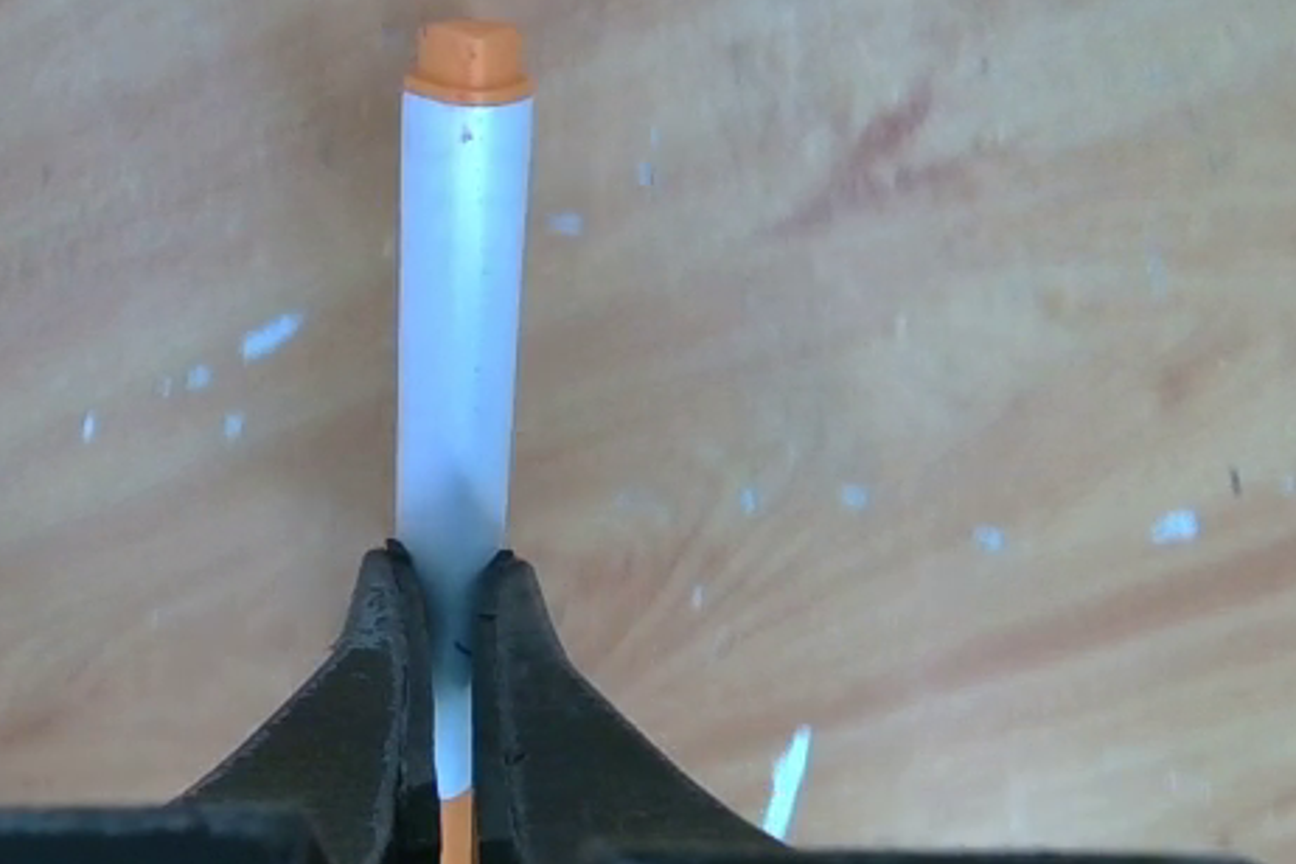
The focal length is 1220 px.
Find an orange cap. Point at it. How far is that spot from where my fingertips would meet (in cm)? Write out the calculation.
Where the fingertips would meet: pixel (459, 585), depth ~ 14.9 cm
Orange cap: pixel (469, 51), depth ~ 11.6 cm
Forward = object depth - fingertip depth = 11.6 - 14.9 = -3.3 cm
Right of the fingertips ~ 0.1 cm
Down from the fingertips ~ -5.5 cm
Distance = sqrt(forward**2 + right**2 + down**2) = sqrt((-3.3)**2 + 0.1**2 + (-5.5)**2) = 6.4 cm
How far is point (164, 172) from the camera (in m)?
0.140
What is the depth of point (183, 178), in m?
0.140
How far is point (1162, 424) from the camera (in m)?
0.160
